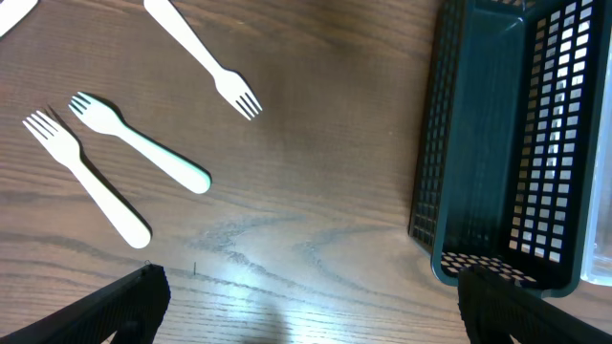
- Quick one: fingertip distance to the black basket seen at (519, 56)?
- It measures 37.6 cm.
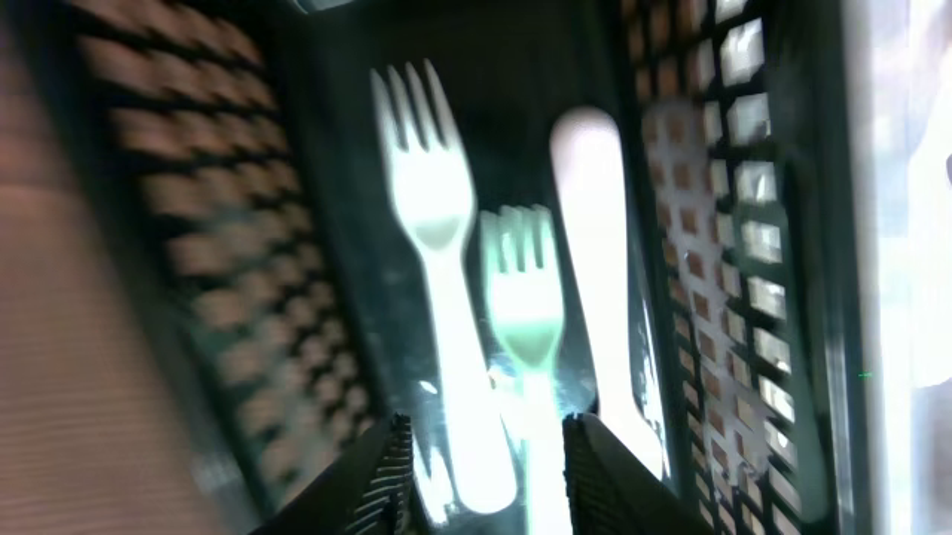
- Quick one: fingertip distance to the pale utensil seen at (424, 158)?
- It measures 9.4 cm.
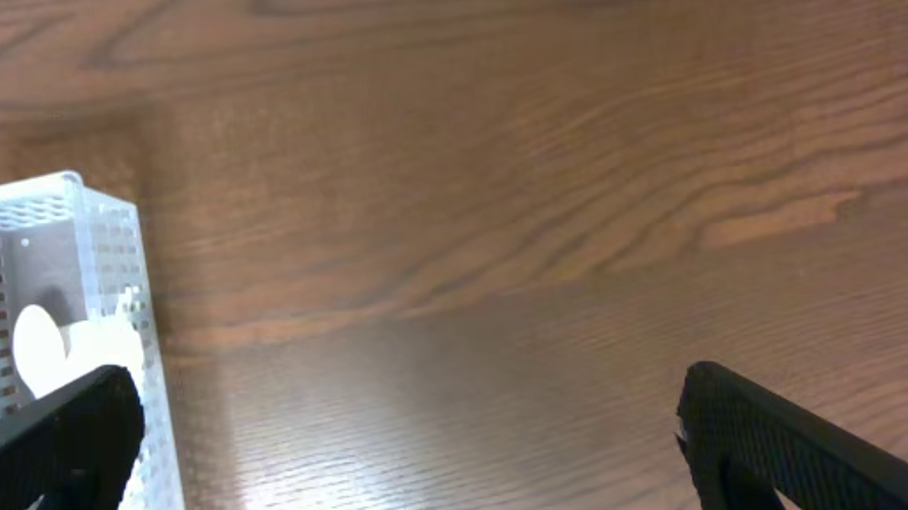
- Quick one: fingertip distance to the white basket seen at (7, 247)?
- It measures 44.9 cm.
